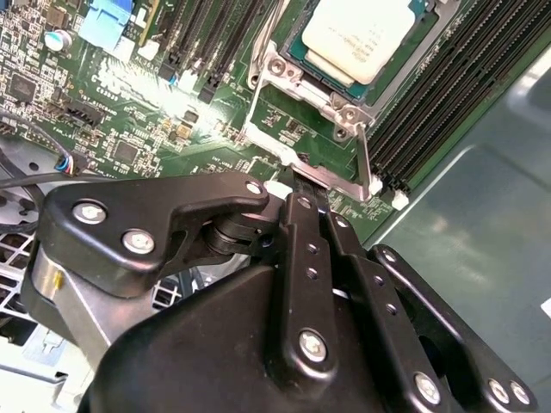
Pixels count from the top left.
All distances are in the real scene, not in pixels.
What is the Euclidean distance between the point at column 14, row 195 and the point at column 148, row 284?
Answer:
Around 21.6 centimeters, point to point.
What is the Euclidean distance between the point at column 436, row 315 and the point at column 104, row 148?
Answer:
Around 18.6 centimeters, point to point.
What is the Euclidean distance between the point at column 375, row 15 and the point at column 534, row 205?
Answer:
Around 11.0 centimeters, point to point.
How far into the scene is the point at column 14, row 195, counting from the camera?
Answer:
The point at column 14, row 195 sits about 22.6 centimeters away.
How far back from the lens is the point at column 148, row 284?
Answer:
Roughly 7.0 centimeters.
